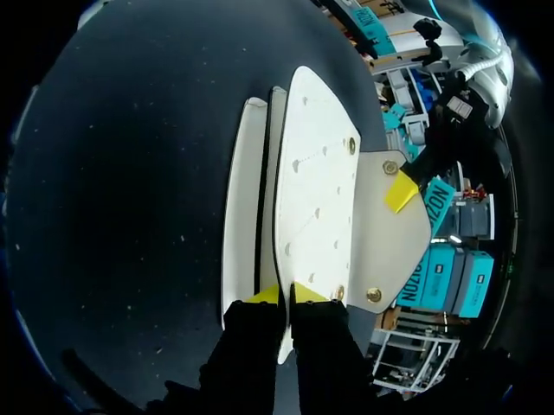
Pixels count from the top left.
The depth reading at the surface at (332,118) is five inches.
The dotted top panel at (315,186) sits five inches from the camera.
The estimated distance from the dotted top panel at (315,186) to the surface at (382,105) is one hundred eleven inches.
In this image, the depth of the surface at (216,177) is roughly five inches.
